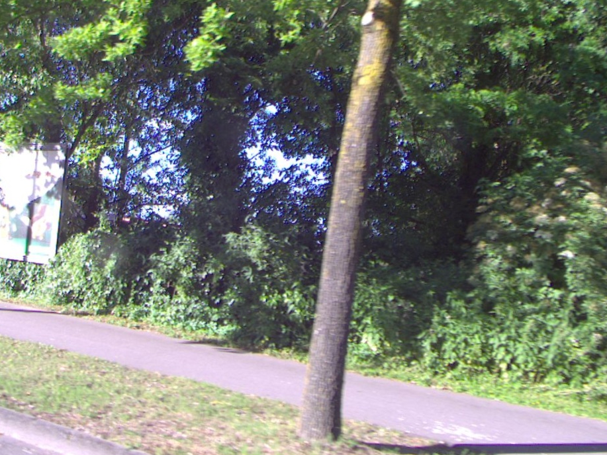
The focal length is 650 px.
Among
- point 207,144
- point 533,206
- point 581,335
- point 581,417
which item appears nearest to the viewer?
point 581,417

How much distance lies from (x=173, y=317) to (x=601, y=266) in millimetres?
6960

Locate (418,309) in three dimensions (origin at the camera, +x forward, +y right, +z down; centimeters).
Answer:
(1052, 171, 124)

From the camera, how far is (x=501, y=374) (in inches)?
407

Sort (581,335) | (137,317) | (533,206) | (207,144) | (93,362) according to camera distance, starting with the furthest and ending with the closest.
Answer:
(207,144) > (137,317) > (533,206) > (581,335) > (93,362)

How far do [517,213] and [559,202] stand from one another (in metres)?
0.58

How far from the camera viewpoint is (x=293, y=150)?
2514cm

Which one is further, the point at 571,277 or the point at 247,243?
the point at 247,243

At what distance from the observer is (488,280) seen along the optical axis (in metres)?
10.5

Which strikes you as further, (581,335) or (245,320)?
(245,320)

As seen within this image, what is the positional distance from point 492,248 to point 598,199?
59.2 inches

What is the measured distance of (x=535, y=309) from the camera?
10109 mm

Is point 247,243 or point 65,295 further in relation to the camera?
point 65,295

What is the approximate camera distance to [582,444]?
7300 mm

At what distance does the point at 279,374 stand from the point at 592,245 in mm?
4490

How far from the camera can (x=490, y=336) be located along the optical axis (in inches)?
395

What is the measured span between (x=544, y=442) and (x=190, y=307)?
7.07 metres

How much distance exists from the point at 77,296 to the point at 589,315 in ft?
29.8

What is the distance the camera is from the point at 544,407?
905 centimetres

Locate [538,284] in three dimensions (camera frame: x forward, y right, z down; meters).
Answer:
(10.19, 3.30, 0.81)

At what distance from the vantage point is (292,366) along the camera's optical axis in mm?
9631

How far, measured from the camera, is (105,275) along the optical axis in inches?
491

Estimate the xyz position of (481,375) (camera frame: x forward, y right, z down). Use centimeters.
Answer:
(1012, 254, 210)
